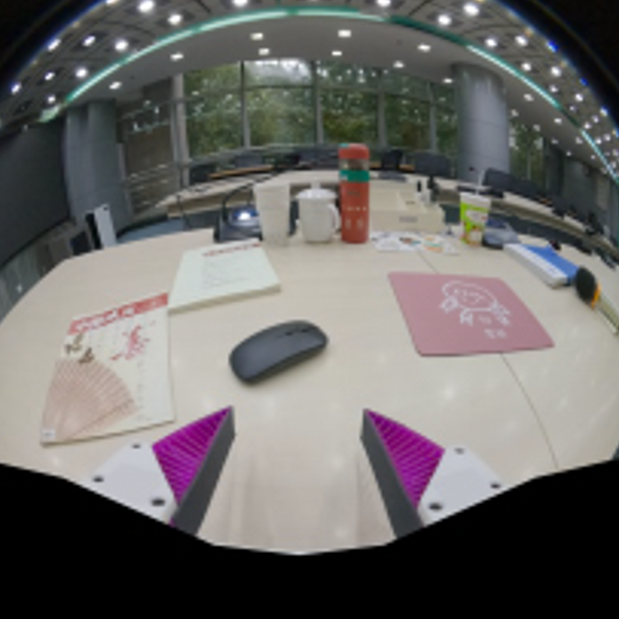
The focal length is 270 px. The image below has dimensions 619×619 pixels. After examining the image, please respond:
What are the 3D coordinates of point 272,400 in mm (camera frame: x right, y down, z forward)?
(-35, 88, 246)

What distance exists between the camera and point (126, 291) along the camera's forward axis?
45.2cm

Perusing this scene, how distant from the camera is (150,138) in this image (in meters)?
3.667

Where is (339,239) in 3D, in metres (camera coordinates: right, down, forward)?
(0.073, -0.166, 0.614)

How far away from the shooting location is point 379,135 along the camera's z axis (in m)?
4.508

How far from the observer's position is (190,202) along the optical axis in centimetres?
159.8

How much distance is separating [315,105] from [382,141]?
157.1 cm

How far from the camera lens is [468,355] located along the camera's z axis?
28.1cm

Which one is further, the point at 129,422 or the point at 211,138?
the point at 211,138

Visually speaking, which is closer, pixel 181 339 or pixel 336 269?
pixel 181 339

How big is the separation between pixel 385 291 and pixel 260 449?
303mm

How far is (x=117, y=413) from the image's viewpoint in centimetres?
21.4

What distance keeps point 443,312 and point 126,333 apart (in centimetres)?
47.1

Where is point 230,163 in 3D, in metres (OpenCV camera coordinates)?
(-1.492, -2.819, 4.407)

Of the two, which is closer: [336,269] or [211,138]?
[336,269]

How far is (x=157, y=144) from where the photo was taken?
3.781 m

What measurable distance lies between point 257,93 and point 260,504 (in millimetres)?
5647

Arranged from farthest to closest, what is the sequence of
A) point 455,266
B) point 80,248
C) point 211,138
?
point 211,138 → point 80,248 → point 455,266

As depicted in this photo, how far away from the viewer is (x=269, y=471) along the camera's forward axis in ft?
0.604

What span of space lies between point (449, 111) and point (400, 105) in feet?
4.266

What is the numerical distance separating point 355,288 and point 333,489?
0.308 m

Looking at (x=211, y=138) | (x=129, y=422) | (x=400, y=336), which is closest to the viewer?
(x=129, y=422)

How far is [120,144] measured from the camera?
11.469ft
